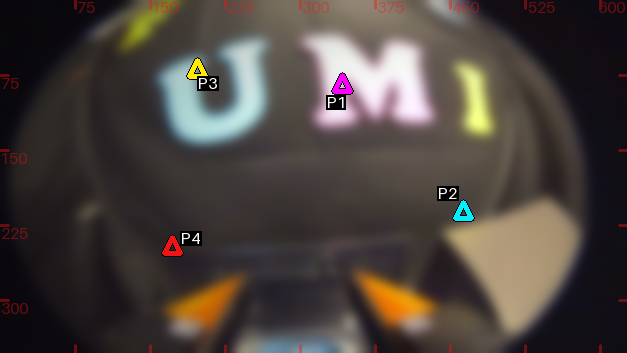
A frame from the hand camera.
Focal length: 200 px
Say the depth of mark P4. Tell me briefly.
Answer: It's about 573 millimeters away.
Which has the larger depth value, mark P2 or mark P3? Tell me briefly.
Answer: mark P2
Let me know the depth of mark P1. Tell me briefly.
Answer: Approximately 458 millimeters.
